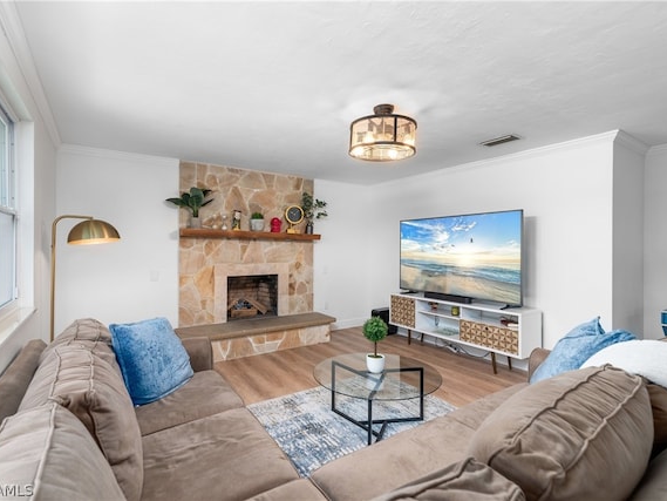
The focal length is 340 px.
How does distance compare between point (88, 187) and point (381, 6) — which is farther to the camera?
point (88, 187)

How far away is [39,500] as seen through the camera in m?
0.56

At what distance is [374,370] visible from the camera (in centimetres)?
261

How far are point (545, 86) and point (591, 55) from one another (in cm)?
36

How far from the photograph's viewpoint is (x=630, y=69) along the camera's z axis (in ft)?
6.96

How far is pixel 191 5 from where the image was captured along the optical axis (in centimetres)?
154

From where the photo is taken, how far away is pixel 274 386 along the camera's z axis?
3254mm

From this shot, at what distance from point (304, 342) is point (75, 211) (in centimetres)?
304

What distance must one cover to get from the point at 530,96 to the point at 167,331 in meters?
2.98

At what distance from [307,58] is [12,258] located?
2259 mm

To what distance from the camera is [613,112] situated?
276cm

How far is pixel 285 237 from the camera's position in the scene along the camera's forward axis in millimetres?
4901

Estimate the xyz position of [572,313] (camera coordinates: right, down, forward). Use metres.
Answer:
(2.40, 0.64, 3.53)

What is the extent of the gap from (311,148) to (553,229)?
269 cm

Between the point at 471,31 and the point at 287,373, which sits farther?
the point at 287,373

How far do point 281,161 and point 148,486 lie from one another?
363 cm

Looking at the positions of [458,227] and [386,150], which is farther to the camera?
[458,227]

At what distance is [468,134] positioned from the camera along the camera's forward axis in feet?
10.7

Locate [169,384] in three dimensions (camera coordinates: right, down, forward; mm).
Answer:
(-988, 803, 2045)

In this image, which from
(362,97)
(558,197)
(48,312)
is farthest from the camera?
(558,197)

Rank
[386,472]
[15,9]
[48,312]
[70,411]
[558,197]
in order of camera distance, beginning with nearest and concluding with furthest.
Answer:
[70,411] < [386,472] < [15,9] < [48,312] < [558,197]

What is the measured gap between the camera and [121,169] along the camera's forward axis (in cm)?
390

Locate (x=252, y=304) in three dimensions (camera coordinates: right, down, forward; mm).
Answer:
(-1198, 795, 5052)
